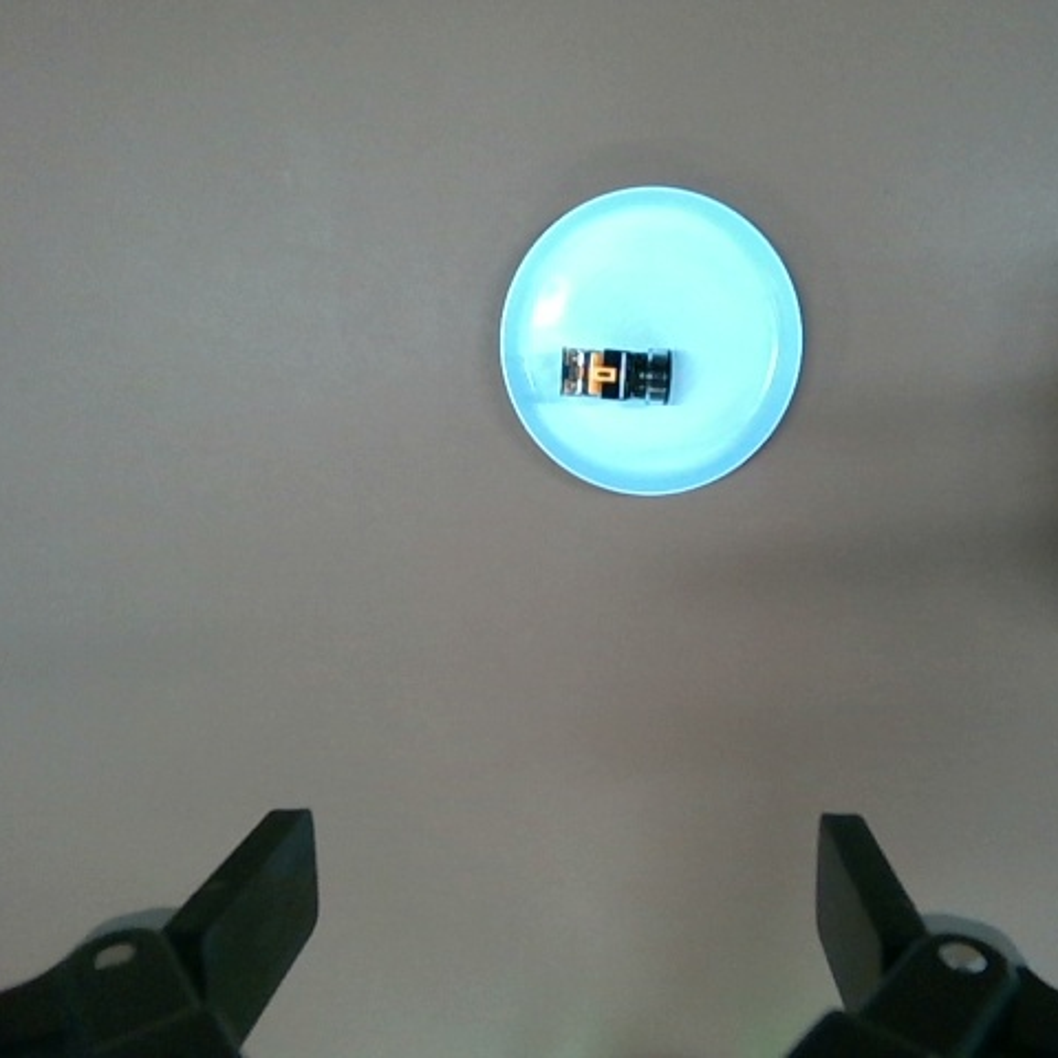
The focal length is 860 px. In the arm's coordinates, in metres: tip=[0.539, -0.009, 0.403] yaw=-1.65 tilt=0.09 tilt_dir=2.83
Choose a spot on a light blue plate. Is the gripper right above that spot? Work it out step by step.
Light blue plate: pixel (640, 270)
Going straight down, the gripper lands at: (617, 521)
Offset right in the picture: about 0.017 m
Offset up in the picture: about 0.159 m
Picture right, in the arm's axes = (cos(yaw), sin(yaw)) = (cos(-1.65), sin(-1.65)) = (-0.079, -0.997)
Picture up, in the arm's axes = (-sin(yaw), cos(yaw)) = (0.997, -0.079)
Move = offset right * picture right + offset up * picture up = 0.017 * (-0.079, -0.997) + 0.159 * (0.997, -0.079) = (0.157, -0.030) m
Target = tip + move = (0.539, -0.009) + (0.157, -0.030) = (0.696, -0.039) m
Distance to move = sqrt(0.157^2 + (-0.030)^2) = 0.160 m
Lined up (within 0.02 m)? 0.160 >= 0.02, so no
